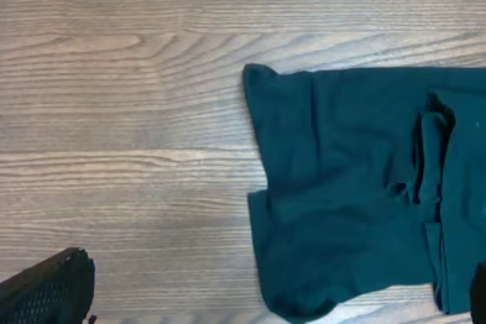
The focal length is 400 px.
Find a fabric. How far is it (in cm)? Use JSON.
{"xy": [442, 167], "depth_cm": 41.8}
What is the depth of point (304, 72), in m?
0.424
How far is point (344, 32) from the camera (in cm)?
43.9
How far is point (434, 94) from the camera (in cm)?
42.7
